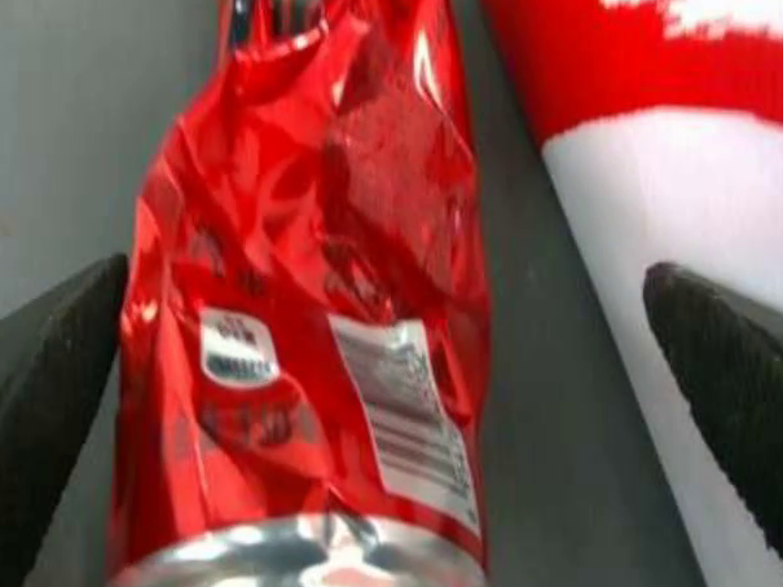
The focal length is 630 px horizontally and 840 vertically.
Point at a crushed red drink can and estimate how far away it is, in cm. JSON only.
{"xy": [297, 533], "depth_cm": 7.4}
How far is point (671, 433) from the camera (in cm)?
12.7
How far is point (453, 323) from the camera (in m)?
0.107
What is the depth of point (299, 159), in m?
0.105
